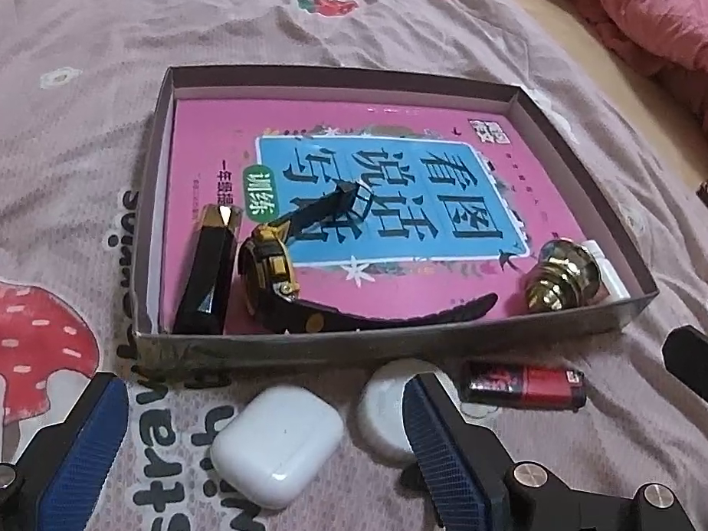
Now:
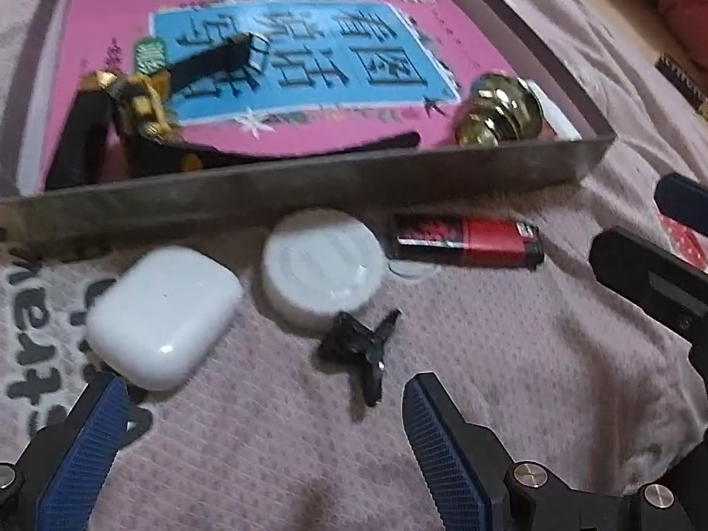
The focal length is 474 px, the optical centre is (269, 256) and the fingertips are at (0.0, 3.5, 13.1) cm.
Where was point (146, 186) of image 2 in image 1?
[277, 341]
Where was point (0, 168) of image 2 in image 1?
[136, 298]
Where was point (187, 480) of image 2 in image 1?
out of view
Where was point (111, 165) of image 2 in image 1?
[233, 302]
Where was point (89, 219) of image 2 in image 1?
[218, 357]
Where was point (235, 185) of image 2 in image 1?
[350, 343]
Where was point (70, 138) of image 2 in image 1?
[201, 277]
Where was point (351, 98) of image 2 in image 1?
[439, 251]
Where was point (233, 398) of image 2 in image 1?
[331, 515]
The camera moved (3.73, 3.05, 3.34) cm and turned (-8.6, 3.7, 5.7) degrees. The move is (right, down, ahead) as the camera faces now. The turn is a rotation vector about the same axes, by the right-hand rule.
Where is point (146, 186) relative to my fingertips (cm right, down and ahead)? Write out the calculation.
Same point in image 1: (277, 341)
Lens distortion: small
Corrected for the turn = (277, 341) rotated by (8.6, -3.7, -5.7) degrees = (251, 269)
Disparity in x = 251 − 146 = 105 px
Pixels from centre = 251 − 269 = -18 px
Depth = (focal length × move right − pixels from centre × move ahead) / disparity = (474 × 3.73 − (-18) × 3.34) / 105 = (1768.02 − (-60.12)) / 105 = 1828.14 / 105 = 17.4 cm
Right of the camera ≈ -4.7 cm
Down from the camera ≈ -2.6 cm
From the fingertips = (right, down, depth) − fingertips = (-4.7, -2.6, 17.4) − (0.0, 3.5, 13.1) = (-4.7, -6.1, 4.3) cm
Is that point where the fingertips would close? no
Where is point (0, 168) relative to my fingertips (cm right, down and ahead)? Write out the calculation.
Same point in image 1: (136, 298)
Lens distortion: too large to triangulate
Estimated depth ≈ 16.5 cm
Right of the camera ≈ -10.8 cm
Down from the camera ≈ -3.5 cm
From the fingertips = (right, down, depth) − fingertips = (-10.8, -3.5, 16.5) − (0.0, 3.5, 13.1) = (-10.8, -7.0, 3.4) cm
Is that point where the fingertips would close? no
